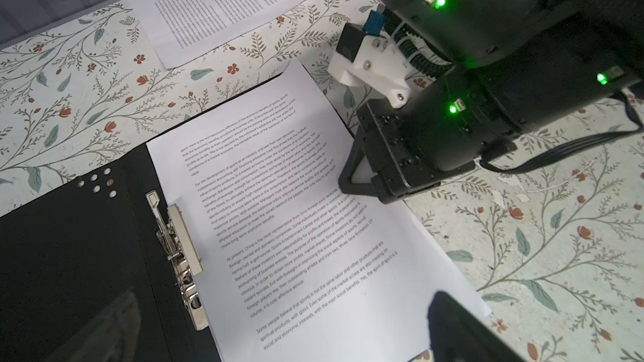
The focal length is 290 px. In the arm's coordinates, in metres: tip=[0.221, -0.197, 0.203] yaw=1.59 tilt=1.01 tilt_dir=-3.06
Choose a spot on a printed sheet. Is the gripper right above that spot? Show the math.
Printed sheet: pixel (298, 242)
Where the gripper would land: (298, 323)
Gap right in the picture: about 0.002 m
Gap up in the picture: about 0.064 m
Picture right, in the arm's axes = (cos(yaw), sin(yaw)) = (cos(1.59), sin(1.59)) = (-0.019, 1.000)
Picture up, in the arm's axes = (-sin(yaw), cos(yaw)) = (-1.000, -0.019)
Move = gap right * picture right + gap up * picture up = 0.002 * (-0.019, 1.000) + 0.064 * (-1.000, -0.019) = (-0.064, 0.001) m
New position = tip + move = (0.221, -0.197) + (-0.064, 0.001) = (0.157, -0.196) m
Length of the move = sqrt((-0.064)^2 + 0.001^2) = 0.064 m
Lined up (within 0.02 m)? 0.064 >= 0.02, so no
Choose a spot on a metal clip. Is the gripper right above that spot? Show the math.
Metal clip: pixel (180, 256)
Where the gripper would land: (298, 323)
Gap right in the picture: about -0.113 m
Gap up in the picture: about 0.053 m
Picture right, in the arm's axes = (cos(yaw), sin(yaw)) = (cos(1.59), sin(1.59)) = (-0.019, 1.000)
Picture up, in the arm's axes = (-sin(yaw), cos(yaw)) = (-1.000, -0.019)
Move = gap right * picture right + gap up * picture up = -0.113 * (-0.019, 1.000) + 0.053 * (-1.000, -0.019) = (-0.051, -0.114) m
New position = tip + move = (0.221, -0.197) + (-0.051, -0.114) = (0.170, -0.311) m
Length of the move = sqrt((-0.051)^2 + (-0.114)^2) = 0.125 m
Lined up (within 0.02 m)? 0.125 >= 0.02, so no
